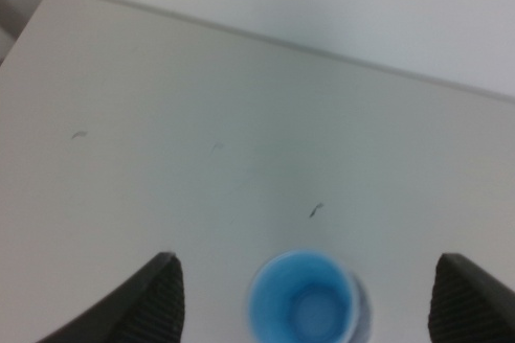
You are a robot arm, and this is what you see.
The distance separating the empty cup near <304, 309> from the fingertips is 25.0 centimeters.
